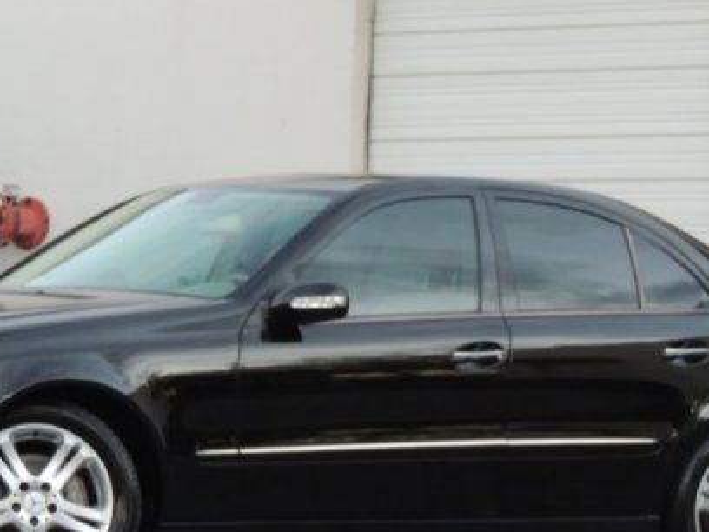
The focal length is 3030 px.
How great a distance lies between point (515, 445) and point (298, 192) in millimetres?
1201

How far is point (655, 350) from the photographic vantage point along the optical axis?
11.0 metres

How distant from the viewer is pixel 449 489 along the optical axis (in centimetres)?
1057

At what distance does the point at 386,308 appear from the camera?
414 inches

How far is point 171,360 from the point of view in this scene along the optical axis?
9886 millimetres

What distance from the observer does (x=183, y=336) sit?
9951 mm

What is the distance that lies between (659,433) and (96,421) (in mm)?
2327

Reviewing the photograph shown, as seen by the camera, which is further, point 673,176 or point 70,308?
point 673,176

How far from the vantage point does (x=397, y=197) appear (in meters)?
10.8

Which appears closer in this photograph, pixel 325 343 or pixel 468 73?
pixel 325 343

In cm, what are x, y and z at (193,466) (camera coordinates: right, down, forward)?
(-53, 66, 997)

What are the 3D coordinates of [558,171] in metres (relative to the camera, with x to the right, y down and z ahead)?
(1.25, -0.58, 18.58)

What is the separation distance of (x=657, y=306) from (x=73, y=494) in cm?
259

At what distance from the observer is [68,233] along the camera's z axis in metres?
11.5

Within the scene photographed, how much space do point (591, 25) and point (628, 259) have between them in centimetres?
737

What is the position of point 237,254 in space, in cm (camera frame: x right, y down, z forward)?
(-41, -4, 1047)

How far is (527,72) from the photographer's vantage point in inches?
737

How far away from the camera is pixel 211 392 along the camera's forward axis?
9988mm

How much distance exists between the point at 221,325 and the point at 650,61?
28.4 feet

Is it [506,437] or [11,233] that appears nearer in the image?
[506,437]

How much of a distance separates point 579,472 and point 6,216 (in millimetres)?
9573
